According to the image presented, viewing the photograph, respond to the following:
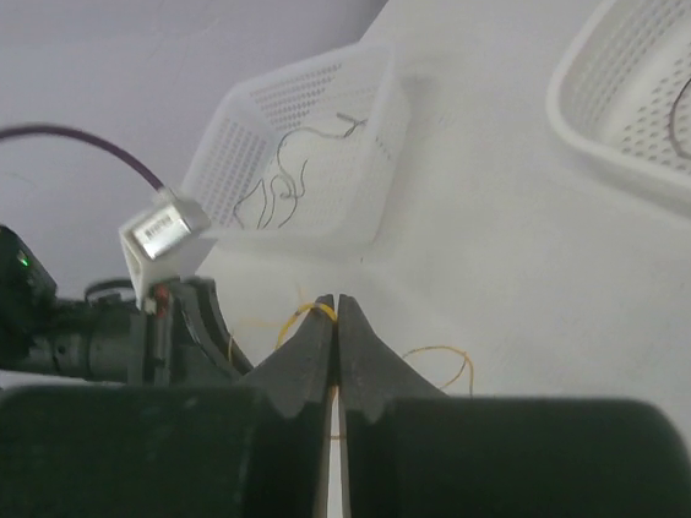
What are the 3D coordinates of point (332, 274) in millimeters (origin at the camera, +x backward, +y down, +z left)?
(-595, 19, 16)

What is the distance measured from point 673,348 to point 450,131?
1.094ft

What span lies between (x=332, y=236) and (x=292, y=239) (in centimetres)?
6.6

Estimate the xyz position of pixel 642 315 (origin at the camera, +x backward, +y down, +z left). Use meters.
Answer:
(-0.379, 0.044, -0.236)

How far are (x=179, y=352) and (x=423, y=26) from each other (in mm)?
597

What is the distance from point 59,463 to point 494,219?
0.49 m

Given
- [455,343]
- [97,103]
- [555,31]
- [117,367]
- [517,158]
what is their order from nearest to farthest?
[117,367], [455,343], [517,158], [555,31], [97,103]

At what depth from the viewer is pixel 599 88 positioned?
0.43m

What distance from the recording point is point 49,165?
25.66 inches

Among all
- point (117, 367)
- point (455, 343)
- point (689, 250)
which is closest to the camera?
point (117, 367)

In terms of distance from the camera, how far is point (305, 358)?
92 mm

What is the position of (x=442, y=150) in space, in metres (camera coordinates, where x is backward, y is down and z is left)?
(-0.570, -0.132, -0.116)

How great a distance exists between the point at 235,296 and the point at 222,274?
5.8 cm

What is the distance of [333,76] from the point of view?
63.1 cm

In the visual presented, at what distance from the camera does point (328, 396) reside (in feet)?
0.25

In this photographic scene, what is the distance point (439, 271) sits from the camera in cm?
50.6

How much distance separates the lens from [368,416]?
0.131ft

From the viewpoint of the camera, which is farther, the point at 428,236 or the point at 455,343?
the point at 428,236

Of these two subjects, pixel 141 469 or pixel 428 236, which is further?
pixel 428 236

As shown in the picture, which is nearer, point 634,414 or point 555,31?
point 634,414

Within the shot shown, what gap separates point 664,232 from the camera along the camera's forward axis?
1.289ft

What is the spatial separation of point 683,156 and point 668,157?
0.034ft

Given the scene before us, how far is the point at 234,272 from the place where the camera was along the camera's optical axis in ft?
2.36
